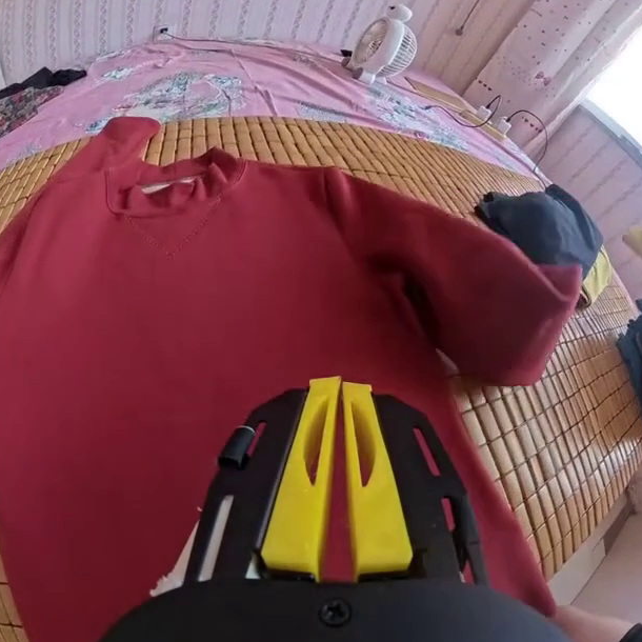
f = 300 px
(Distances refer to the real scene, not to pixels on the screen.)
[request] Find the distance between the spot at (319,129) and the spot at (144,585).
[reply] 69.3 cm
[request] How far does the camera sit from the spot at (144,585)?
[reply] 13.2 cm
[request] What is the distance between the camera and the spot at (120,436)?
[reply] 18.9 cm
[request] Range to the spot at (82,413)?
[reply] 18.9 cm
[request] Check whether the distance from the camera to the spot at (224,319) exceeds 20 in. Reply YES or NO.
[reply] NO
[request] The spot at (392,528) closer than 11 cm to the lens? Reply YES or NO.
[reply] YES
